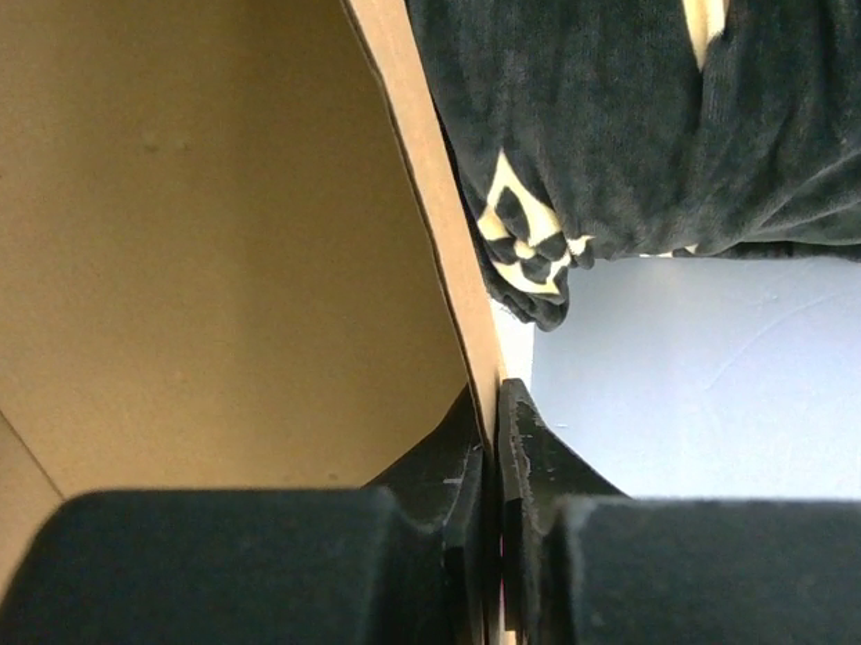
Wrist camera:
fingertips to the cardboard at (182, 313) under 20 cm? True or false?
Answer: true
